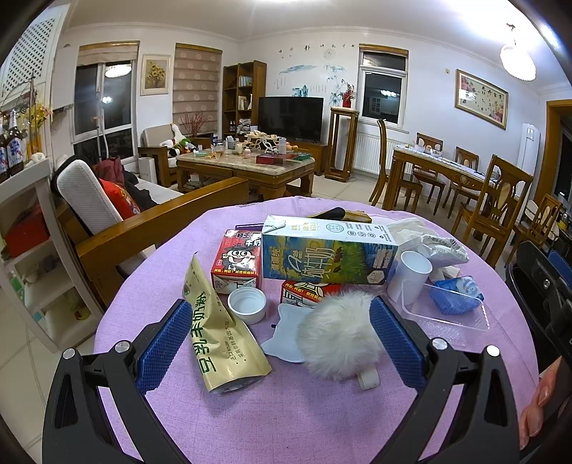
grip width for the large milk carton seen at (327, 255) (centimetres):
5.9
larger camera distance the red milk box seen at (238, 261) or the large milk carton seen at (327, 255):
red milk box
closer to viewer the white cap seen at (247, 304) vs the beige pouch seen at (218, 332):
beige pouch
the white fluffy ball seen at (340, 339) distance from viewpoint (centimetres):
13.3
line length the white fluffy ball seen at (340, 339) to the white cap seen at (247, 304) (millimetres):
102
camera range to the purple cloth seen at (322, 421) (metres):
0.114
